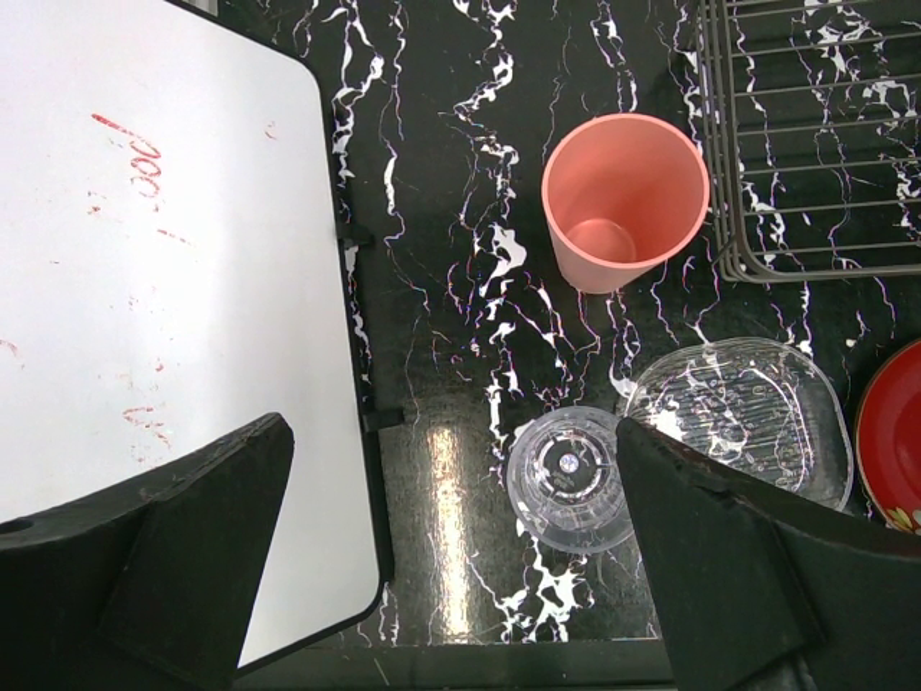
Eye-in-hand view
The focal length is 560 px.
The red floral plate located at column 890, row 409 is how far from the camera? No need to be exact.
Somewhere near 369 millimetres.
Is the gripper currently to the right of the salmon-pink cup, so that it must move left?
no
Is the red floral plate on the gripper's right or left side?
I'd say right.
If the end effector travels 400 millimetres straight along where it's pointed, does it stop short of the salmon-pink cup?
no
